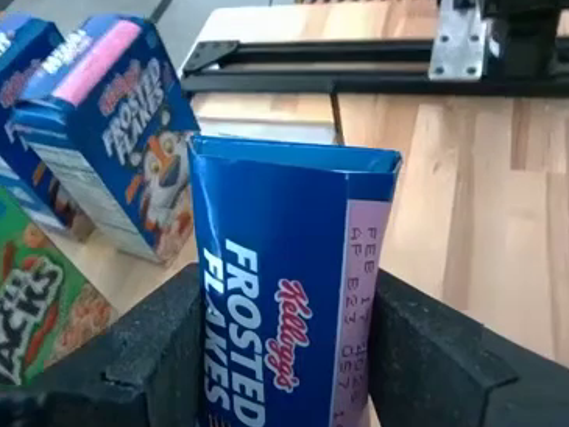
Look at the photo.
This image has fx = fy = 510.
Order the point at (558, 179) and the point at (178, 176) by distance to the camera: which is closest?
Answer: The point at (178, 176)
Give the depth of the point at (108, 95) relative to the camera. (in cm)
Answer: About 22.0 cm
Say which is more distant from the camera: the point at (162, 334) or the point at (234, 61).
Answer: The point at (234, 61)
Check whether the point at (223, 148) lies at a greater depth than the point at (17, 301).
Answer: No
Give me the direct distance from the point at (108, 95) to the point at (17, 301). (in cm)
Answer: About 9.7 cm
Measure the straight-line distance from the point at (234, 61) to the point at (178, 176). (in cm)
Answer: About 39.6 cm
